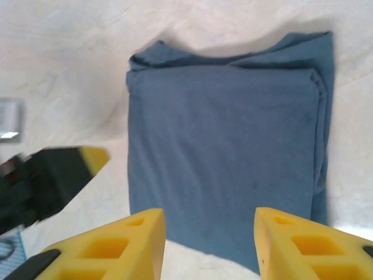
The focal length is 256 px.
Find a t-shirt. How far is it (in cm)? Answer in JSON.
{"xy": [224, 137], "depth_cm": 26.7}
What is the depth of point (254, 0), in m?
0.239
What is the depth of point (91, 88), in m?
0.386
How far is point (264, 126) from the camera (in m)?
0.247
